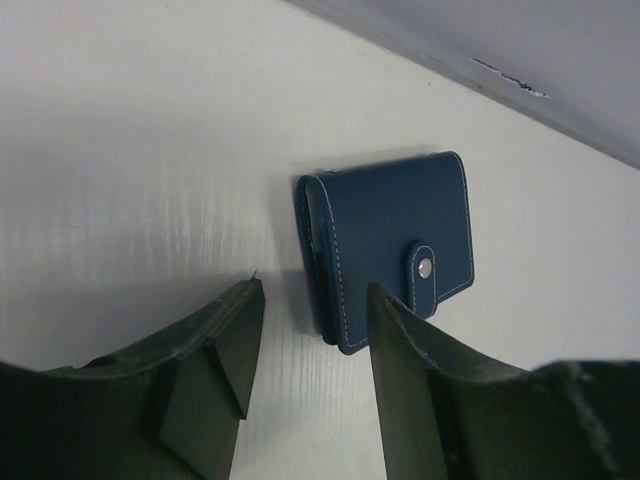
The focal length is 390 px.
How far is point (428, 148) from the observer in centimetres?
22.5

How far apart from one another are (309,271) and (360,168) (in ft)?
0.16

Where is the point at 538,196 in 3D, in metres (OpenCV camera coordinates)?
(0.177, -0.035, 0.316)

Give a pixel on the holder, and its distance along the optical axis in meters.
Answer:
(390,245), 0.179 meters

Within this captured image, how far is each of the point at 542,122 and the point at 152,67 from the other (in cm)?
30.1

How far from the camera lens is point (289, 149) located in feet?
0.55

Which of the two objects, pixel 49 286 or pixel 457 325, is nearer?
pixel 49 286

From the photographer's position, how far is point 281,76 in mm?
164

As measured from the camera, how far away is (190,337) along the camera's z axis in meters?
0.09

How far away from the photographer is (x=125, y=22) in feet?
0.42

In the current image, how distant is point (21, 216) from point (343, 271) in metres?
0.11

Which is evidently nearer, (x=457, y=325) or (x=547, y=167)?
(x=457, y=325)

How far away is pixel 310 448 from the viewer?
18.2cm

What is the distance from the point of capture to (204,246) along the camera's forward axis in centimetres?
14.8

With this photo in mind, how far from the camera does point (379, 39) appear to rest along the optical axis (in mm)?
197

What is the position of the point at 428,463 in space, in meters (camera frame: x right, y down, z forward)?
(0.019, 0.039, 0.068)

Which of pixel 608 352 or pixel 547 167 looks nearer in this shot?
pixel 547 167

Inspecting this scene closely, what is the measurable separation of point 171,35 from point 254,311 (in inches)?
3.96
